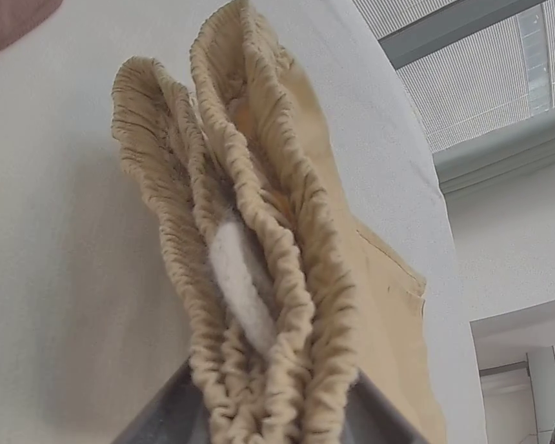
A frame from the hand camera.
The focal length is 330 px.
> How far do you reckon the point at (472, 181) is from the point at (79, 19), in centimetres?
It's about 213.6 centimetres.
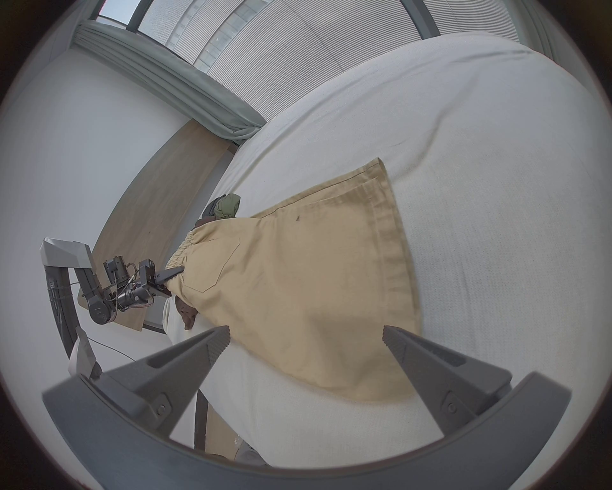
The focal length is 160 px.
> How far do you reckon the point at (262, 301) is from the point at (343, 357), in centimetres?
It's about 12.1 centimetres.
